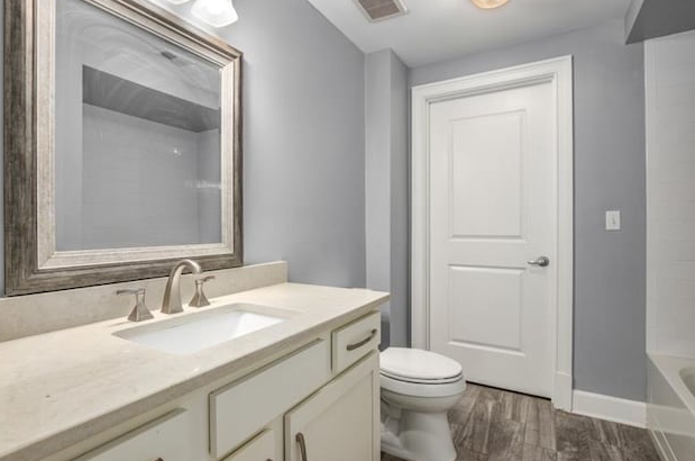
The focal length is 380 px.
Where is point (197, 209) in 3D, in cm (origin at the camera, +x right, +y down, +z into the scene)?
(-54, -7, 135)

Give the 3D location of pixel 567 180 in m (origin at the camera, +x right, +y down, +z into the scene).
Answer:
(1.27, -0.29, 2.19)

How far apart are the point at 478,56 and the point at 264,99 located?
1.58 m

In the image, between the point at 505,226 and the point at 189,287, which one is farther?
the point at 505,226

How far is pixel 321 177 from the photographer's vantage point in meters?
2.01

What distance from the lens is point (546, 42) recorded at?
2272 mm

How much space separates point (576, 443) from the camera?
1867mm

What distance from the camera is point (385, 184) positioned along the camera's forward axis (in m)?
2.41

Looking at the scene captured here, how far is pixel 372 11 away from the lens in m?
2.00

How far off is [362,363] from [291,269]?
657 mm

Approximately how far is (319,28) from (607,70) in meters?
1.62

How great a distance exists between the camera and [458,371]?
1726mm

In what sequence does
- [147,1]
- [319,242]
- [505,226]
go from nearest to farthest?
[147,1]
[319,242]
[505,226]

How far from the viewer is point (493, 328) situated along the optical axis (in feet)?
8.16

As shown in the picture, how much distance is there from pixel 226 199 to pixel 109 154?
17.0 inches

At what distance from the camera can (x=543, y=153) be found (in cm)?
231

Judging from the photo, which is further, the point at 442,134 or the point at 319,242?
the point at 442,134

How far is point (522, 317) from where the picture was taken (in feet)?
7.87

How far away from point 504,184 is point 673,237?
88 cm

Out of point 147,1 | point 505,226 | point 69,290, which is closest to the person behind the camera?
point 69,290

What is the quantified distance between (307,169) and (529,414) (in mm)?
1844

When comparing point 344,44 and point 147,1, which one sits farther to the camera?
point 344,44

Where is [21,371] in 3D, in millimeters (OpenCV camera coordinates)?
(-588, 254, 678)
